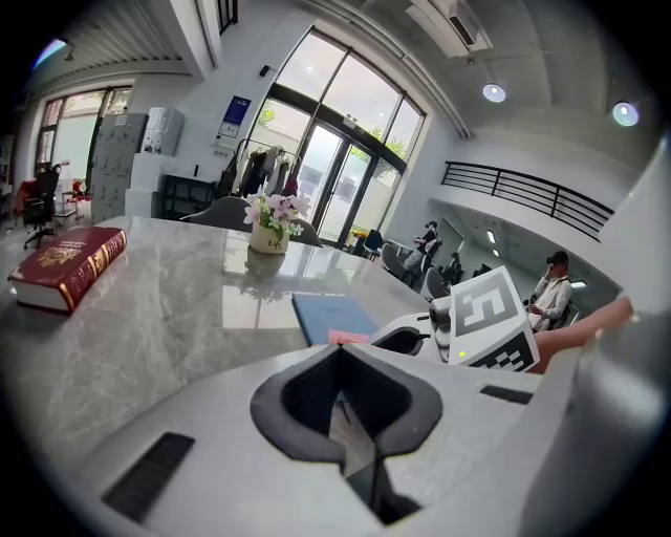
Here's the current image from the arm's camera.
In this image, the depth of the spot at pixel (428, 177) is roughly 3.63 m.
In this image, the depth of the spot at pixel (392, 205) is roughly 3.76 m.
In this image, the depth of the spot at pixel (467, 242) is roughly 4.75 m.
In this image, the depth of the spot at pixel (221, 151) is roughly 1.82 m.
